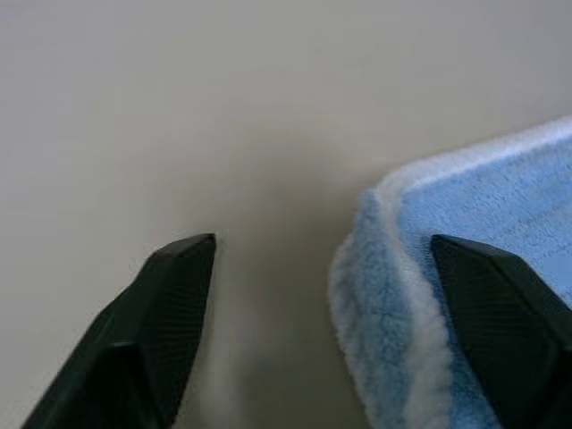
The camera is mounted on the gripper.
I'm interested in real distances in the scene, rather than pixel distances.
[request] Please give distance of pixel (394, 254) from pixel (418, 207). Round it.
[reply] Looks like 2 centimetres.
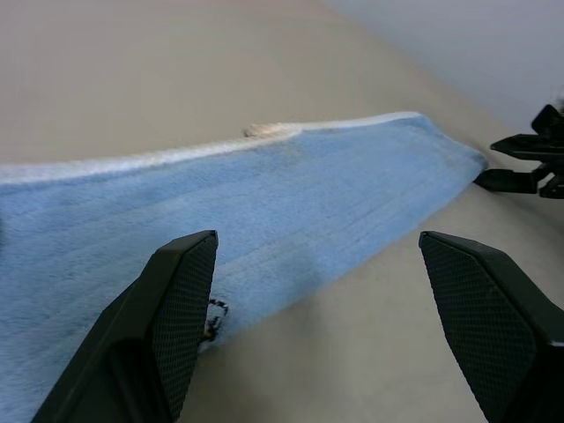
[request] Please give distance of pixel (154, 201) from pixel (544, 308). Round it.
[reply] Looks like 15 centimetres.
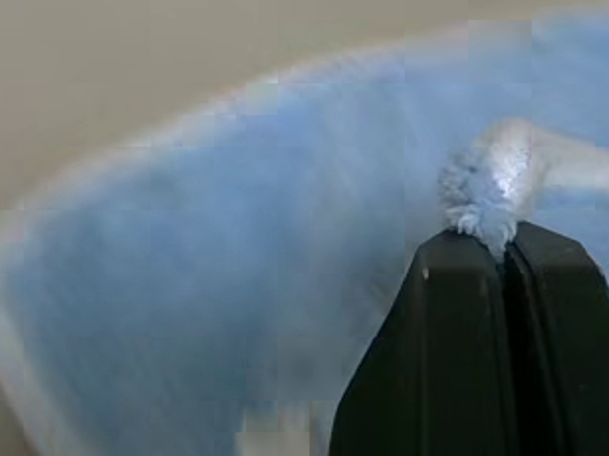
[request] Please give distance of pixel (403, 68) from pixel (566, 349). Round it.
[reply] Looks like 20 centimetres.
